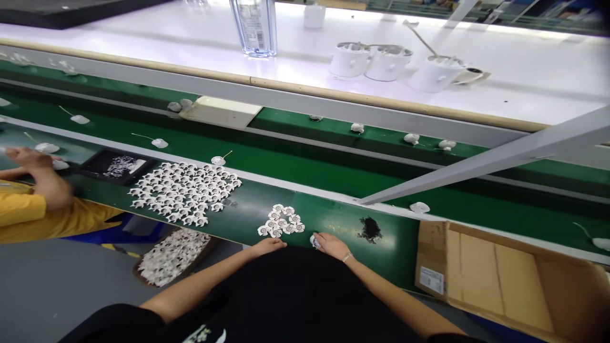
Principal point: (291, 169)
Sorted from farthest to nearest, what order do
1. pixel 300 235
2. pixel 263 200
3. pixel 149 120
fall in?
pixel 149 120 > pixel 263 200 > pixel 300 235

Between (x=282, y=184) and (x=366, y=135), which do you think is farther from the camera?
(x=366, y=135)

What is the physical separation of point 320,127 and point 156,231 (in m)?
1.541

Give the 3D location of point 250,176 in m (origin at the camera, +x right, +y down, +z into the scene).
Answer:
(-0.180, 0.039, 0.643)

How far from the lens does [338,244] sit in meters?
0.431

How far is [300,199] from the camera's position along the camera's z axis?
609mm

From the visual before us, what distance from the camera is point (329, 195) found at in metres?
0.619

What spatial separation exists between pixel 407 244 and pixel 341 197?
0.317 metres

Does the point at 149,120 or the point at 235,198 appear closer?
the point at 235,198

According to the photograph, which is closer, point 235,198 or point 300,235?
point 300,235

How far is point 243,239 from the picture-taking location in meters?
0.524

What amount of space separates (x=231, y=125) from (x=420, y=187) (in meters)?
0.870

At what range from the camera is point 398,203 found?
0.613 m

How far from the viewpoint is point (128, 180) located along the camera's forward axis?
61.3 centimetres

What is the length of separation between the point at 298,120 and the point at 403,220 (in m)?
0.831

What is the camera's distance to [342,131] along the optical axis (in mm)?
867

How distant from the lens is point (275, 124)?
35.41 inches

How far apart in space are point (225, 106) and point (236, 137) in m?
0.296

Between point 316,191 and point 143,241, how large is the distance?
1476 mm

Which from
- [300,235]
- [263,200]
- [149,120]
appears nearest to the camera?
[300,235]

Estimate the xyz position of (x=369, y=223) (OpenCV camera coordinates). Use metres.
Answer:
(0.300, 0.277, 0.574)

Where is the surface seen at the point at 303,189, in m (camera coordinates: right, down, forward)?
(0.047, 0.109, 0.628)

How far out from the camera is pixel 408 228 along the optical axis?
0.571 m
